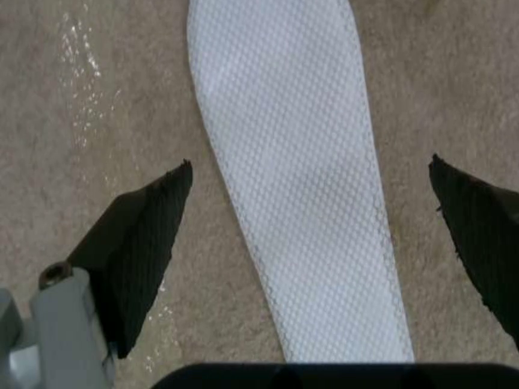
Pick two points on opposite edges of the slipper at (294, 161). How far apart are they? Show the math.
Physical size ≈ 10.6 cm
Opposite edges: (221, 174), (374, 147)
Size in pixels = sqrt((374 - 221)^2 + (174 - 147)^2) = 155 px
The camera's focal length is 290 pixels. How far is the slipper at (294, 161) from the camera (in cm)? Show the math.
Distance = focal length * physical size / size in pixels = 290 * 10.6 / 155 = 19.8 cm
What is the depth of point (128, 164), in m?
0.208
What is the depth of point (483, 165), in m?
0.205
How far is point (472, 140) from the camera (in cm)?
20.5
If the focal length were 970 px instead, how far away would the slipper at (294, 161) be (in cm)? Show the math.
Distance = focal length * physical size / size in pixels = 970 * 10.6 / 155 = 66.3 cm
